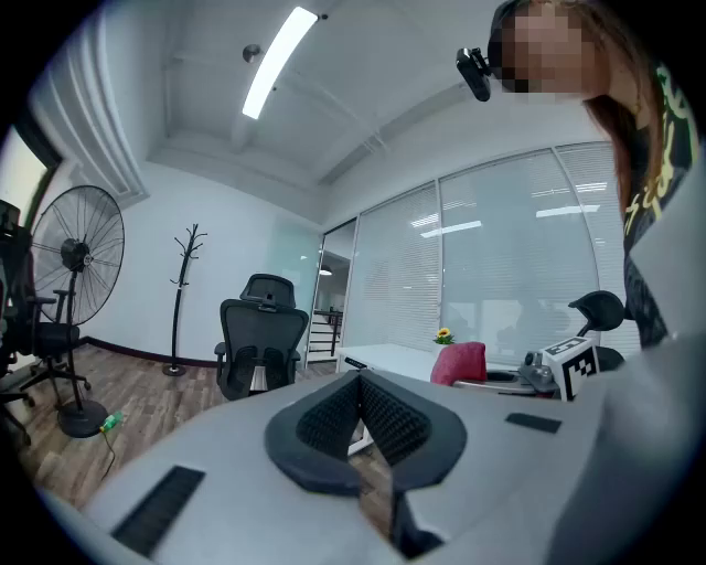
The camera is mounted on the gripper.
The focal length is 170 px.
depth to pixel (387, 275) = 163 centimetres.
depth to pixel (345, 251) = 250 centimetres.
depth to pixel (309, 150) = 230 centimetres.
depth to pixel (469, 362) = 18 centimetres.
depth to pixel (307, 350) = 257 centimetres.
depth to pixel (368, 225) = 200 centimetres.
